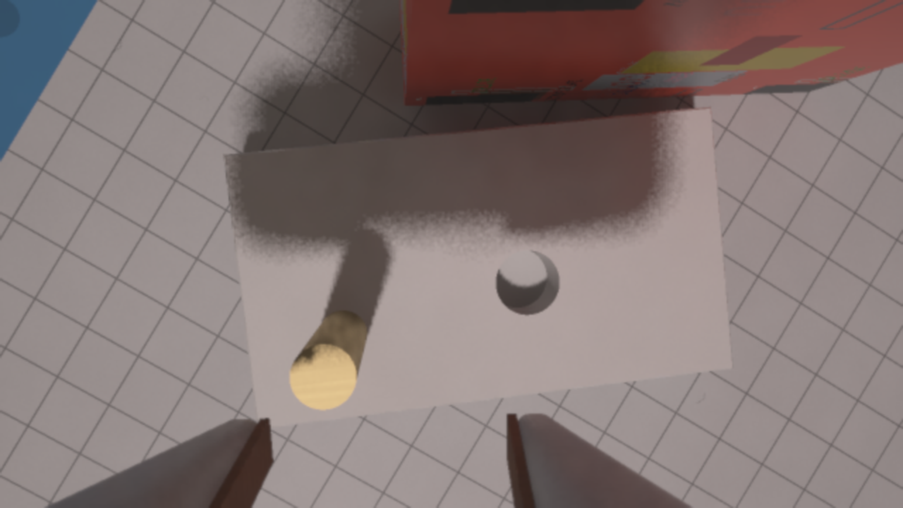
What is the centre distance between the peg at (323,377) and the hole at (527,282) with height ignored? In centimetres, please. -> 4.6
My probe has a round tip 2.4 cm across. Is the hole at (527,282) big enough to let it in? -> no
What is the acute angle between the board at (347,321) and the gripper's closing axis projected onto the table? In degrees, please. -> 5
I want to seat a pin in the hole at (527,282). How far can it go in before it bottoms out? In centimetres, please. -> 1.4
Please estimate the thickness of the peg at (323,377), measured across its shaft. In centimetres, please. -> 1.1
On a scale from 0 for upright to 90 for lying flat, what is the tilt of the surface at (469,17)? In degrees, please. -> 0
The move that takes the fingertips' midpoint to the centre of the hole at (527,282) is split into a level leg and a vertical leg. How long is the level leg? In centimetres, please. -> 3.6
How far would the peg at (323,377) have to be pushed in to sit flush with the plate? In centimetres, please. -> 4.5
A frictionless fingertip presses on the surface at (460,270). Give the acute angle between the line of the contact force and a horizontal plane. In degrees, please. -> 90
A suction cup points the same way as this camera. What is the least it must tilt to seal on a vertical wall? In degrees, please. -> 85
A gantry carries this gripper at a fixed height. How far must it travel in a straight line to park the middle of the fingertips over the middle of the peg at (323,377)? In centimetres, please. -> 1.2
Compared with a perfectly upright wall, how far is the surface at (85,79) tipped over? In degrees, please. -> 90
